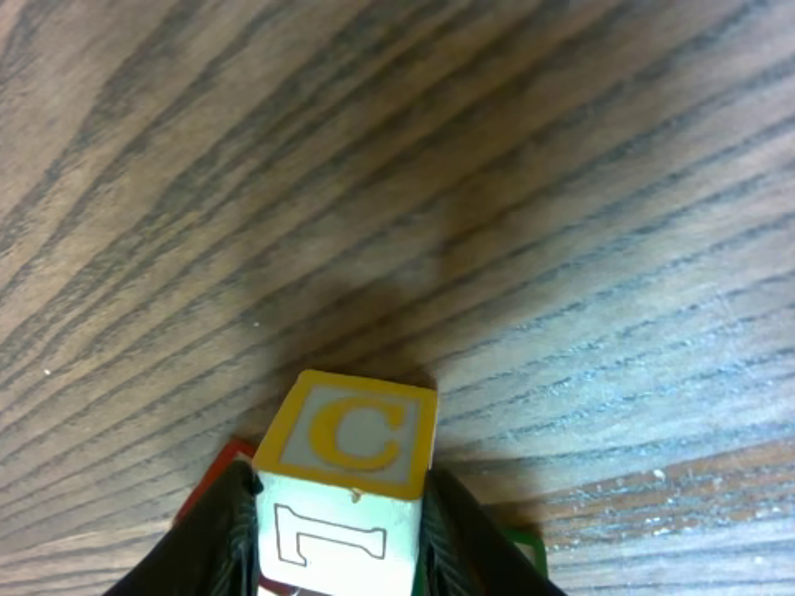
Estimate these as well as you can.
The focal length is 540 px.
Q1. What's the distance to the yellow cube seen at (345, 449) from the camera position in inches? Roughly is fine. Use a full sentence.
A1. Along the camera's viewing axis, the yellow cube seen at (345, 449) is 4 inches out.

